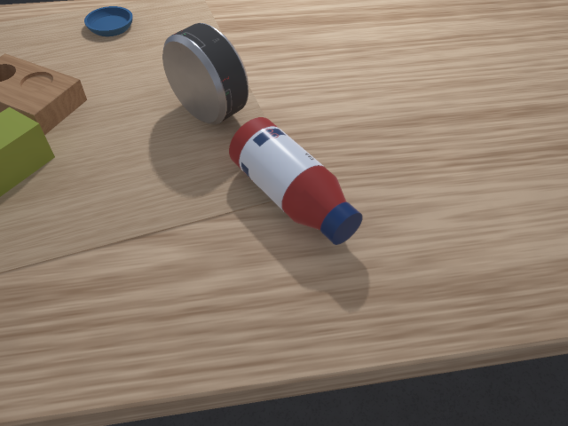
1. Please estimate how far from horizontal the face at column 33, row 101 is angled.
about 0°
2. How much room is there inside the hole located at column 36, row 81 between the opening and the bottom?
about 4 mm
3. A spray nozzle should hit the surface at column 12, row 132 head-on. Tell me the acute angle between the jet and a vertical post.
about 0°
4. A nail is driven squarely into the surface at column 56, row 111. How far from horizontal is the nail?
about 0°
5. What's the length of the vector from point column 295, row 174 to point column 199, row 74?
about 132 mm
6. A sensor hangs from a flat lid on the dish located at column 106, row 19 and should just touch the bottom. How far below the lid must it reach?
about 8 mm
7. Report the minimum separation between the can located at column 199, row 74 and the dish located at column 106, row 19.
about 134 mm
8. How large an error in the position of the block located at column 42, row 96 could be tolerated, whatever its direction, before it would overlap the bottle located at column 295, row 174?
about 178 mm
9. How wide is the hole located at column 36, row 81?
about 30 mm
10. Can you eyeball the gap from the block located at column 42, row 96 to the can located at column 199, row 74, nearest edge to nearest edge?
about 85 mm
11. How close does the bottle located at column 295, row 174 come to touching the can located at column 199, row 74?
about 36 mm
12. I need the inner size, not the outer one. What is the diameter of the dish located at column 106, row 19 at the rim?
about 48 mm
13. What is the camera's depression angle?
about 50°
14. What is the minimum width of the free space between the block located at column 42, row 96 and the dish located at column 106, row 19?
about 92 mm
